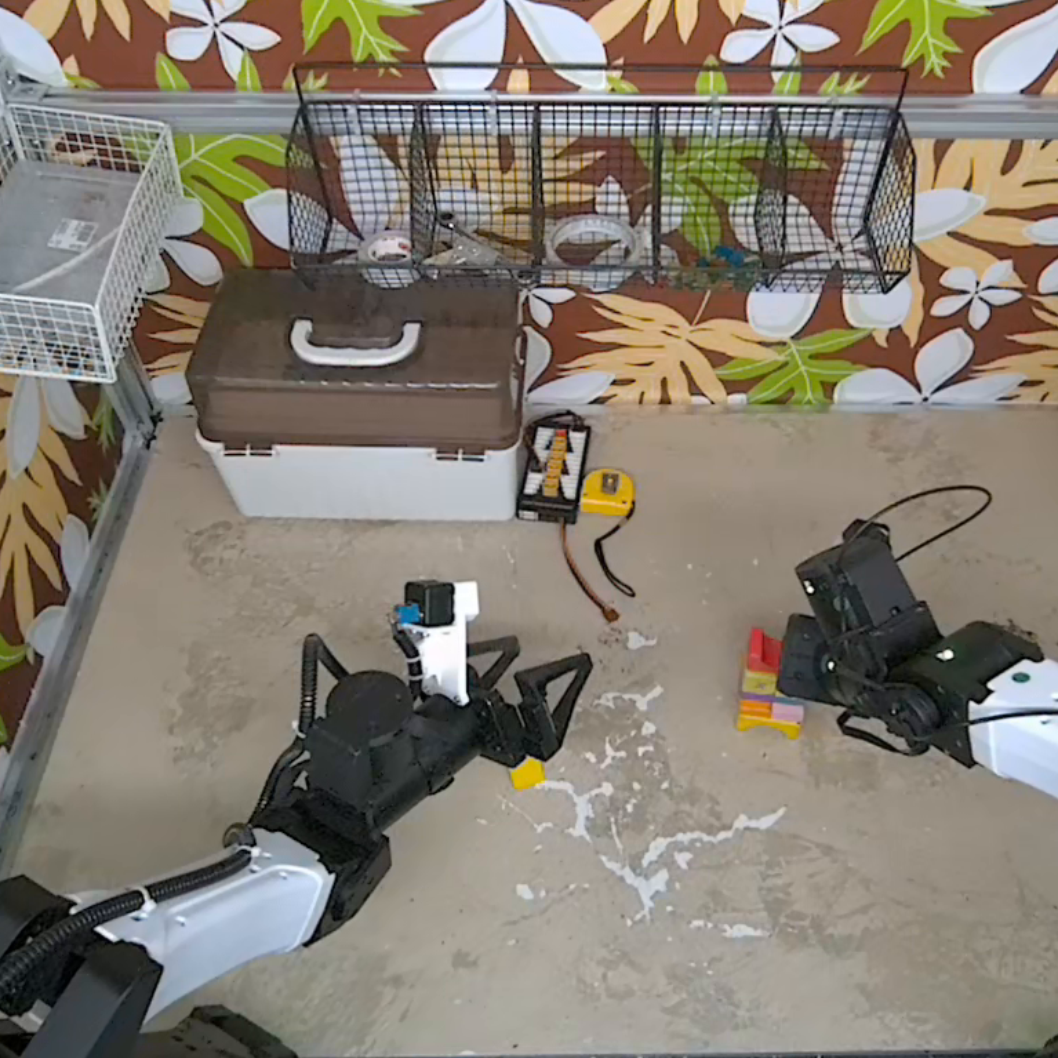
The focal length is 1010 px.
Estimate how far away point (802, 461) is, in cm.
118.5
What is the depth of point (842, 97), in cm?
94.7
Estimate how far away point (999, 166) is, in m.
1.013
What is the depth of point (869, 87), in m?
0.939
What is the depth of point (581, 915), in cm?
86.0
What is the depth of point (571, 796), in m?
0.923
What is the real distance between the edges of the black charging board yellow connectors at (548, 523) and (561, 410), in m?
0.152
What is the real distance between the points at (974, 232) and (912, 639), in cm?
58.5
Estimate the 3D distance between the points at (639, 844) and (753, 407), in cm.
58.3
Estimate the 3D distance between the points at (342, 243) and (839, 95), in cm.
49.5
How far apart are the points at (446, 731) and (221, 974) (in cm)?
22.6
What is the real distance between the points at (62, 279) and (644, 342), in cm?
61.7
